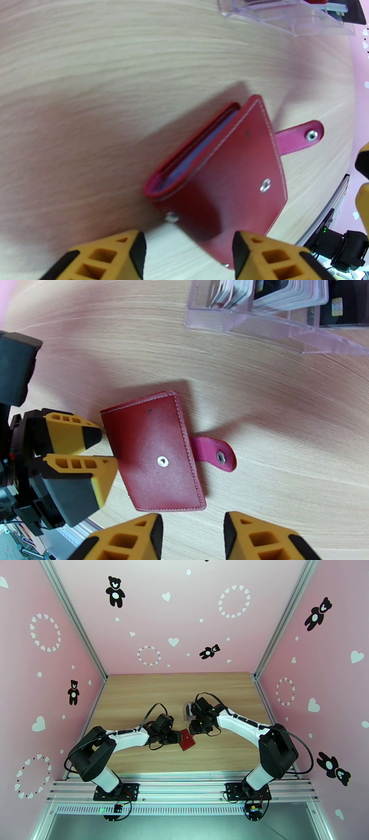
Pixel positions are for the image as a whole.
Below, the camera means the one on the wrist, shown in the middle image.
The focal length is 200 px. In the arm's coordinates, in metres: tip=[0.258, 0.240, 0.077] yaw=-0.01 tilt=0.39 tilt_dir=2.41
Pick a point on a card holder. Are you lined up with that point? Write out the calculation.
Card holder: at (151, 455)
Spot straight below the gripper: (219, 465)
Gap right in the image ≈ -0.052 m
Gap up in the image ≈ 0.009 m
Image right, in the arm's axes = (cos(yaw), sin(yaw)) = (cos(-0.01), sin(-0.01)) = (1.000, -0.010)
Image up, in the arm's axes = (-sin(yaw), cos(yaw)) = (0.010, 1.000)
Move = gap right × image right + gap up × image up = -0.052 × (1.000, -0.010) + 0.009 × (0.010, 1.000) = (-0.052, 0.010) m
New position = tip + move = (0.258, 0.240) + (-0.052, 0.010) = (0.206, 0.250) m
Distance to move = √((-0.052)² + 0.010²) = 0.053 m
Lined up (within 0.02 m)? 0.053 ≥ 0.02, so no
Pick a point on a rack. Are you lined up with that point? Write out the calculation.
Rack: at (258, 324)
Spot straight below the gripper: (219, 465)
Gap right in the image ≈ 0.029 m
Gap up in the image ≈ 0.110 m
Image right, in the arm's axes = (cos(yaw), sin(yaw)) = (cos(-0.01), sin(-0.01)) = (1.000, -0.010)
Image up, in the arm's axes = (-sin(yaw), cos(yaw)) = (0.010, 1.000)
Move = gap right × image right + gap up × image up = 0.029 × (1.000, -0.010) + 0.110 × (0.010, 1.000) = (0.030, 0.110) m
New position = tip + move = (0.258, 0.240) + (0.030, 0.110) = (0.288, 0.350) m
Distance to move = √(0.030² + 0.110²) = 0.114 m
Lined up (within 0.02 m)? 0.114 ≥ 0.02, so no
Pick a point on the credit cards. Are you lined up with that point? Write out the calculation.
Credit cards: at (258, 291)
Spot straight below the gripper: (219, 465)
Gap right in the image ≈ 0.028 m
Gap up in the image ≈ 0.113 m
Image right, in the arm's axes = (cos(yaw), sin(yaw)) = (cos(-0.01), sin(-0.01)) = (1.000, -0.010)
Image up, in the arm's axes = (-sin(yaw), cos(yaw)) = (0.010, 1.000)
Move = gap right × image right + gap up × image up = 0.028 × (1.000, -0.010) + 0.113 × (0.010, 1.000) = (0.029, 0.113) m
New position = tip + move = (0.258, 0.240) + (0.029, 0.113) = (0.287, 0.353) m
Distance to move = √(0.029² + 0.113²) = 0.117 m
Lined up (within 0.02 m)? 0.117 ≥ 0.02, so no
